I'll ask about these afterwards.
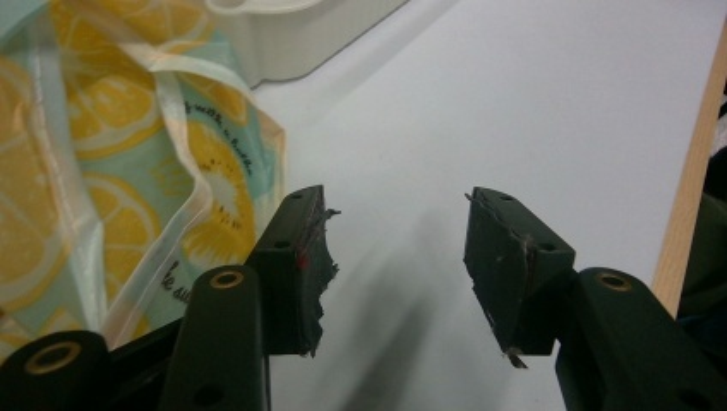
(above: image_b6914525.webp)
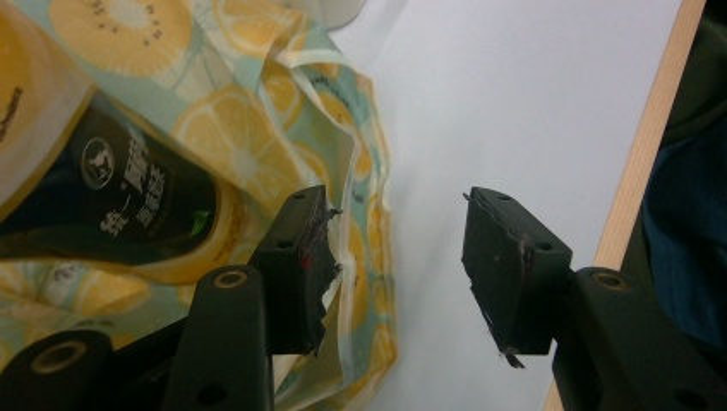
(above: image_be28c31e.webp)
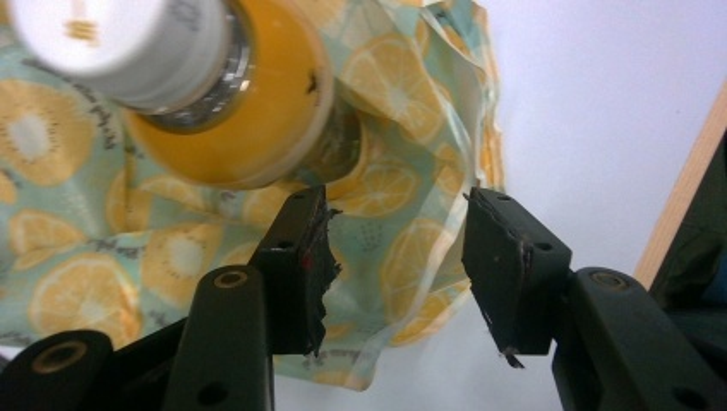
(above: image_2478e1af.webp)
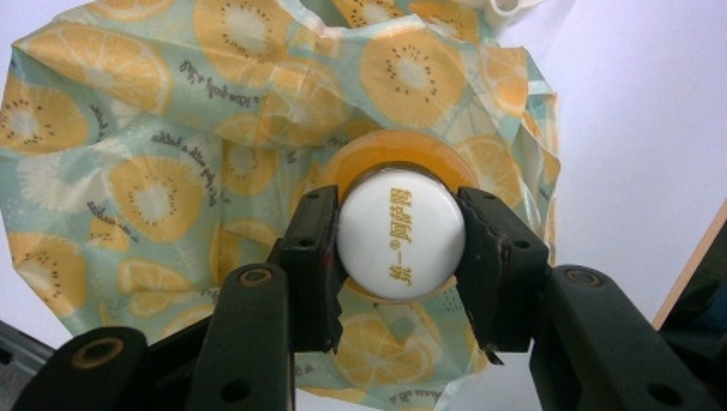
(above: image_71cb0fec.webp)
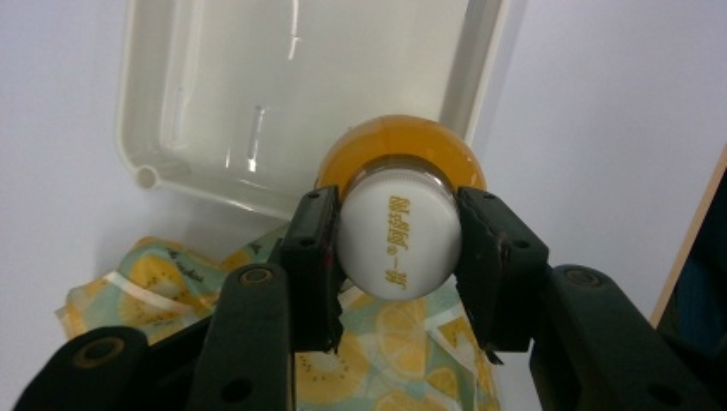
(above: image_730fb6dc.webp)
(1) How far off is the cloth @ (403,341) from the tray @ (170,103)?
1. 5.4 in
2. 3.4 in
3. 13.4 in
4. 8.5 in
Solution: 4. 8.5 in
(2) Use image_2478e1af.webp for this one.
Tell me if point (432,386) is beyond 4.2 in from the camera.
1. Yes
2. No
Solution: 1. Yes
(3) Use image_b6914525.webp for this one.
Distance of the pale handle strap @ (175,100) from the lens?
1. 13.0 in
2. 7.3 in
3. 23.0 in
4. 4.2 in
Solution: 4. 4.2 in
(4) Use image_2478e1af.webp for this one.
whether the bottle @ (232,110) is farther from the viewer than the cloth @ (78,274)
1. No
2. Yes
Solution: 1. No
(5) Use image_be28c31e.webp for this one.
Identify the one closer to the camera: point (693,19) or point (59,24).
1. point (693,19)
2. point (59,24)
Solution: 2. point (59,24)
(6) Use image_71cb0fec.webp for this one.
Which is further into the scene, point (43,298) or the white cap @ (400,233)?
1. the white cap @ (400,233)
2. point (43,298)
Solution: 2. point (43,298)
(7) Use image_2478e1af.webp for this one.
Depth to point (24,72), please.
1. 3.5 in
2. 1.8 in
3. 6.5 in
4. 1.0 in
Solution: 3. 6.5 in
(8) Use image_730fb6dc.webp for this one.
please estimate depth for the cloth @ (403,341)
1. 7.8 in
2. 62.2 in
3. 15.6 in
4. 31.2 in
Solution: 1. 7.8 in
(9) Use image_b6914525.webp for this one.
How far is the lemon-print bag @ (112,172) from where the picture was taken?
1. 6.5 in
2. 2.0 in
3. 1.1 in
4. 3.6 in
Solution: 4. 3.6 in
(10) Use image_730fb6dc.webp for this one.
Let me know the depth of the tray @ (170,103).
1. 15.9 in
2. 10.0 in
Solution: 2. 10.0 in
